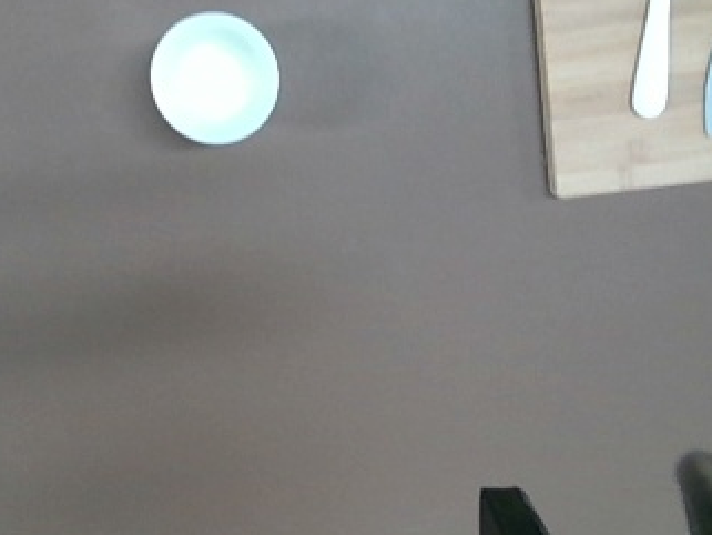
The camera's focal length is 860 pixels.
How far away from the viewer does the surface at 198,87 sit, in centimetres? 51.4 cm
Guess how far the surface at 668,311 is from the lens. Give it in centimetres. 64.0 cm
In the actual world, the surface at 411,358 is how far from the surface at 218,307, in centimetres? 14.3 cm
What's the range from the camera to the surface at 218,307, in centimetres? 61.2 cm
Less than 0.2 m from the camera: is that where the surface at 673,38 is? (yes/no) No
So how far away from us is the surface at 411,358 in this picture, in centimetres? 63.2 cm
